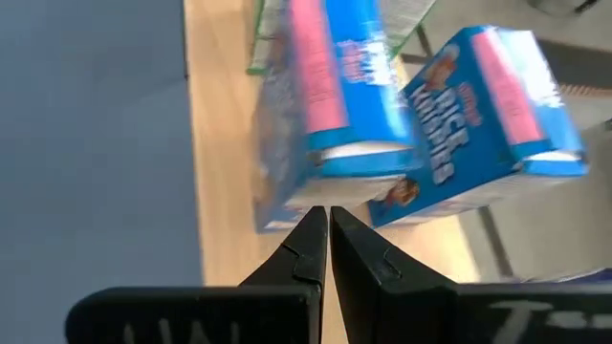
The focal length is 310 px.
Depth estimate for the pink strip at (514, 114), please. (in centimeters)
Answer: Approx. 12.5 cm
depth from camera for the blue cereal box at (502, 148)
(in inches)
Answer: Approx. 5.0 in
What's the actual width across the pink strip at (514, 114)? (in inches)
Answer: Approx. 0.5 in
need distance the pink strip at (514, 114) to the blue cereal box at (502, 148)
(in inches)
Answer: Approx. 0.6 in
